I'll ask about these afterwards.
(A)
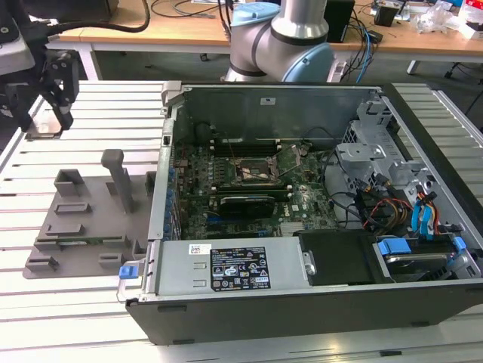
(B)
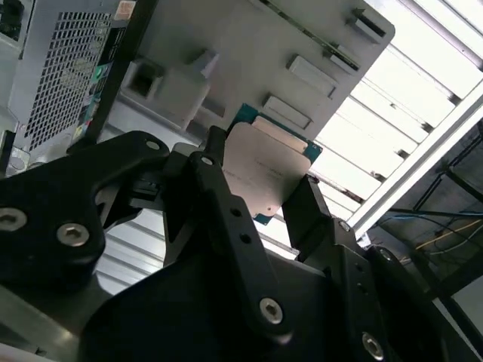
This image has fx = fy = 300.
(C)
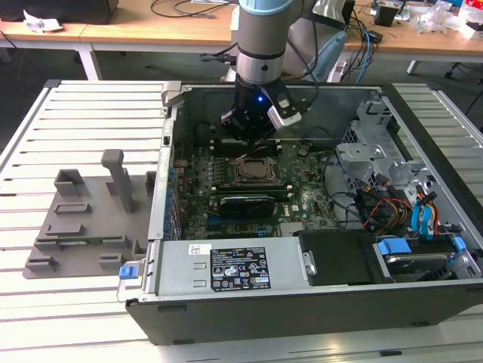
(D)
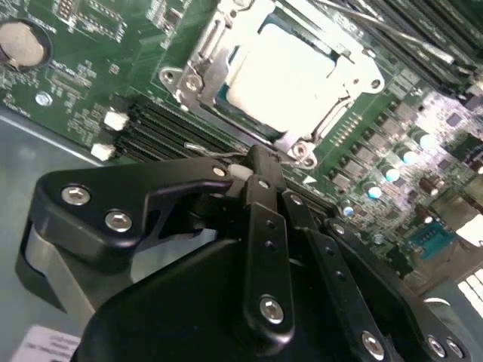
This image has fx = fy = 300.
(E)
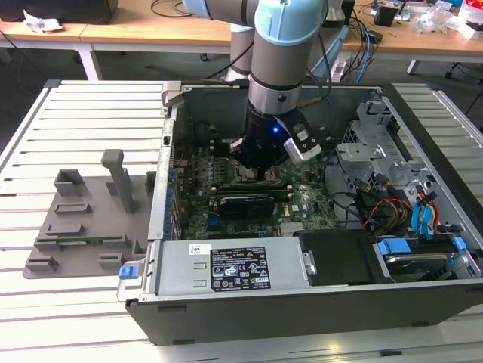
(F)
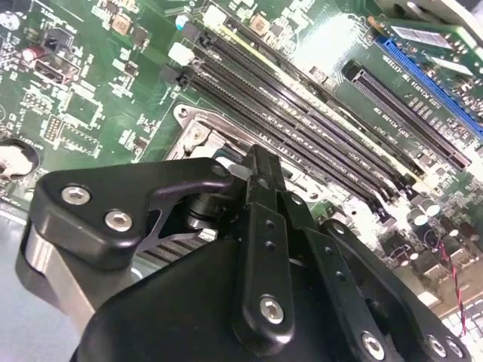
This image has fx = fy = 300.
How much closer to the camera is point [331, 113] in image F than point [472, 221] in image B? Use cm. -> 122.0
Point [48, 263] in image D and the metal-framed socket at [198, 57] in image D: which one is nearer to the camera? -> point [48, 263] in image D
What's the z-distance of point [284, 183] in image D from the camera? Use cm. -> 13.8
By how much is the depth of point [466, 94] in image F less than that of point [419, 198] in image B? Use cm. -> 121.1
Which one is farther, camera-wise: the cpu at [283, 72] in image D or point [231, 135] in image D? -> point [231, 135] in image D
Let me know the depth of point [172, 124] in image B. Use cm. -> 35.3
